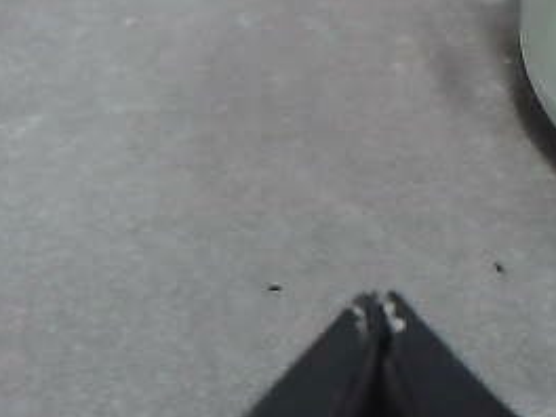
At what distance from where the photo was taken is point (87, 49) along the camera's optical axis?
18.08 inches

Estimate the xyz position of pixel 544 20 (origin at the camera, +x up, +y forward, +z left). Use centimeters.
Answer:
(6.4, 31.6, -9.1)

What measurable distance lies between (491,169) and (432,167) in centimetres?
2.2

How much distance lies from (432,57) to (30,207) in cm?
18.0

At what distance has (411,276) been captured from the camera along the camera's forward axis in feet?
1.018

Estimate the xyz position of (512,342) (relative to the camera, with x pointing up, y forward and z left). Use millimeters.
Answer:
(-40, 283, -70)

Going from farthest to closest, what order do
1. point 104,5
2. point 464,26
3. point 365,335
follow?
1. point 104,5
2. point 464,26
3. point 365,335

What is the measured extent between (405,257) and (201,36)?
188mm

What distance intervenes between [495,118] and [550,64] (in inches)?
2.25

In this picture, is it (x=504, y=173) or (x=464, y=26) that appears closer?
(x=504, y=173)

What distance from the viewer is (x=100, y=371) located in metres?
0.297

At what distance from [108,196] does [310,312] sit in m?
0.102

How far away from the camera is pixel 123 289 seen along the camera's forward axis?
324 millimetres

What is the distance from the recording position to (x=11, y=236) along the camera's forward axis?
35.3 centimetres

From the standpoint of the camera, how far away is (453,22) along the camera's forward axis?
0.441 meters

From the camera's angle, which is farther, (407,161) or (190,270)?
(407,161)

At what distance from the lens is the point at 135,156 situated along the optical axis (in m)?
0.383

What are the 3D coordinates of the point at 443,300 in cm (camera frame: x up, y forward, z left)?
(-2.9, 30.1, -5.2)

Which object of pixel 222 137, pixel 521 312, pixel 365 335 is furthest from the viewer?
pixel 222 137

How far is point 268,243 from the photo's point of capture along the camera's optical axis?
33.3 cm

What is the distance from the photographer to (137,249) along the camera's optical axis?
33.8 cm

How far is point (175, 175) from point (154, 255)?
1.82 inches

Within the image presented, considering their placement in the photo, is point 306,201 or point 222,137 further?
point 222,137
